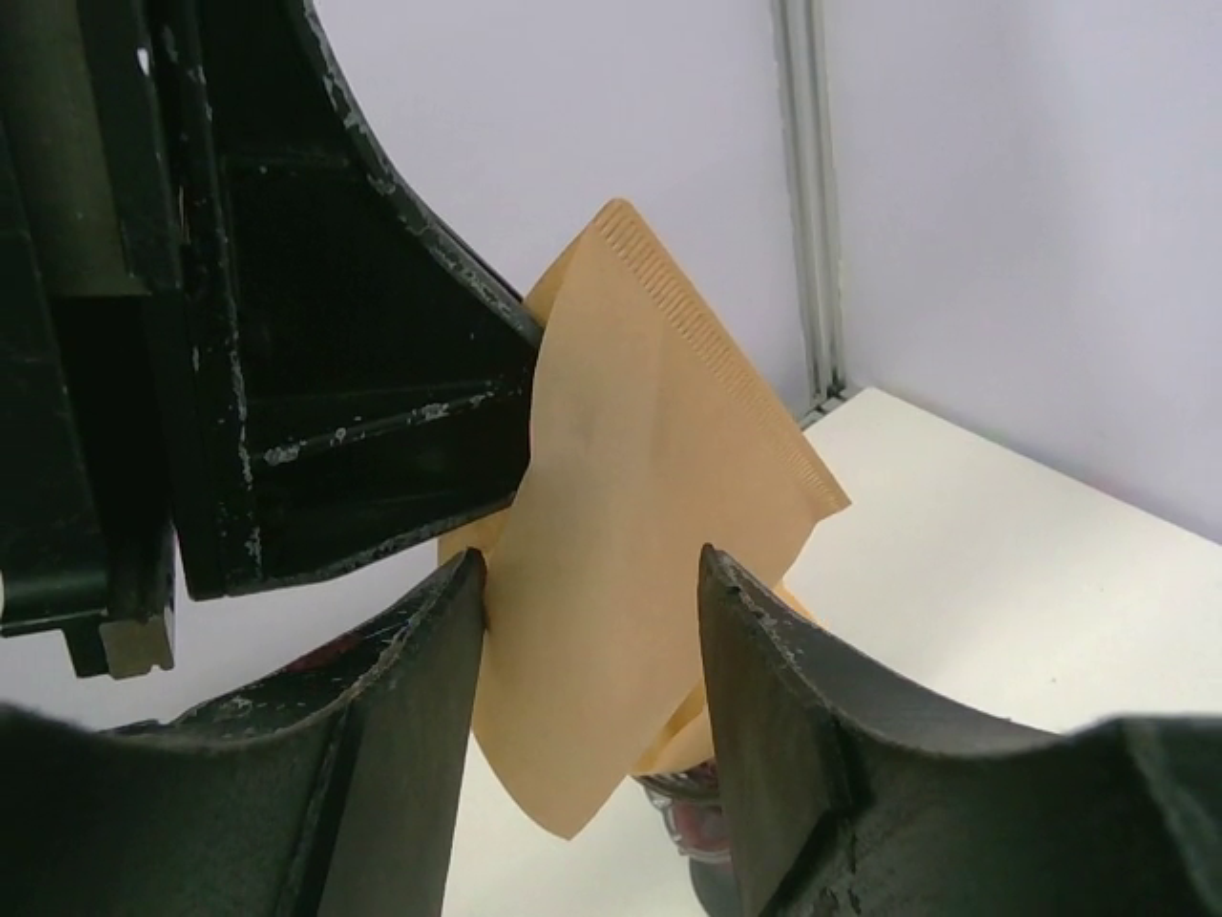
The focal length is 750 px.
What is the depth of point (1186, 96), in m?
0.45
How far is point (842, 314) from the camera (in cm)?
80.9
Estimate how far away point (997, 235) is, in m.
0.61
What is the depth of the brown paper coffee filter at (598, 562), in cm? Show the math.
Physical span ≈ 10.6 cm
Endpoints: (490, 763), (725, 330)
Apparent span = √((725 - 490)² + (763 - 330)²) = 493 px
Depth = focal length · physical span / apparent span = 750 · 10.6 / 493 = 16.1 cm
